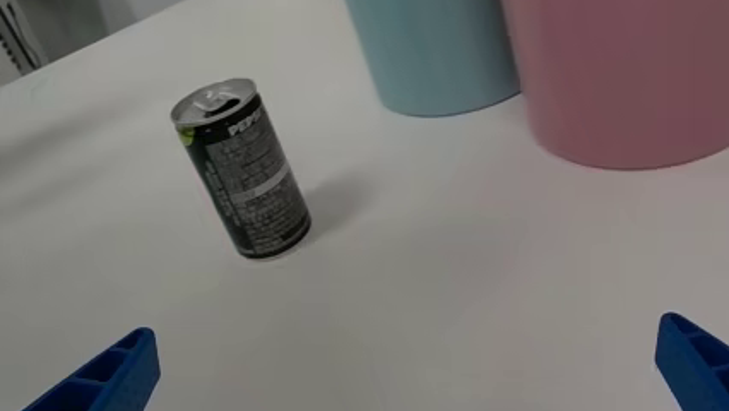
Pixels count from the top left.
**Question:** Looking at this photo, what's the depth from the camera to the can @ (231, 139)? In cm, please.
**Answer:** 37.7 centimeters

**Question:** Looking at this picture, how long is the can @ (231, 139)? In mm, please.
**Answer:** 112 millimeters

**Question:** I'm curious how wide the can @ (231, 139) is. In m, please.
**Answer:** 0.049 meters

